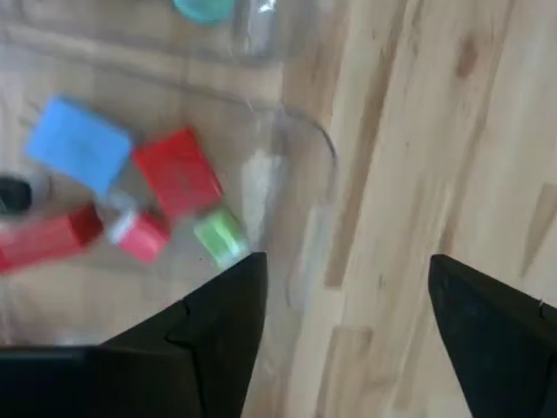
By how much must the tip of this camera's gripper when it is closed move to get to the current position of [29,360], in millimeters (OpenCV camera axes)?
(-45, -6, -70)

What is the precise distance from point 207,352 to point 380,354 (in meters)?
0.352

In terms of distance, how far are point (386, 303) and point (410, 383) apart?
0.105 m

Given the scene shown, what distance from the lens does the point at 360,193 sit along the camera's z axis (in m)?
0.326

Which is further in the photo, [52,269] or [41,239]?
[52,269]

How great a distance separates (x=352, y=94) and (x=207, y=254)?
18.0 centimetres

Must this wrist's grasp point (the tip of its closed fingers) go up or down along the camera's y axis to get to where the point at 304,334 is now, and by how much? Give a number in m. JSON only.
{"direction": "down", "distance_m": 0.100}

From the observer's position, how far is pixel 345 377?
0.376m

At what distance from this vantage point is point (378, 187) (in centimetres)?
32.7

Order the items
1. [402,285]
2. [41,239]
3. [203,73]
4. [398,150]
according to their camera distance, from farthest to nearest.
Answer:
[402,285] → [398,150] → [203,73] → [41,239]

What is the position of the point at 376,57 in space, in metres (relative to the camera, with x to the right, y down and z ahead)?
(0.079, -0.122, 0.298)

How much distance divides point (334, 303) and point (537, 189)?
0.230 m

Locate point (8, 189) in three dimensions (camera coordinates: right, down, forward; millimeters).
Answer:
(-184, -13, 275)

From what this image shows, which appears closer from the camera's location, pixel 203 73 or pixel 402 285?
pixel 203 73

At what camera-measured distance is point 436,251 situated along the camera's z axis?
35.0 centimetres

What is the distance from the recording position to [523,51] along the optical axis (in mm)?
309

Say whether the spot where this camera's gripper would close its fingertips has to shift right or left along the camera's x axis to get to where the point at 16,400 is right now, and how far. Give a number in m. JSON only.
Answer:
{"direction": "left", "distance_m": 0.047}

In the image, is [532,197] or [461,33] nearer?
[461,33]

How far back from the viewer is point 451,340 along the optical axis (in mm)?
89

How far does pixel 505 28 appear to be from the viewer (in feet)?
0.991

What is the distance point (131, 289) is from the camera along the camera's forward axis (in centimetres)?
32.5

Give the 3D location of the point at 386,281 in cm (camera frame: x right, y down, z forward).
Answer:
(10.4, 7.0, 35.2)

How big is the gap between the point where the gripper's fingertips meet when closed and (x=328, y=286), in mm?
245

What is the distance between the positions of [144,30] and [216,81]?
58mm

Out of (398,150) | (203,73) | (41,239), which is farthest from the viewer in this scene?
(398,150)

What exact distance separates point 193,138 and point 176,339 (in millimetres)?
226

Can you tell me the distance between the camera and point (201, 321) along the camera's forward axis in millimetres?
70
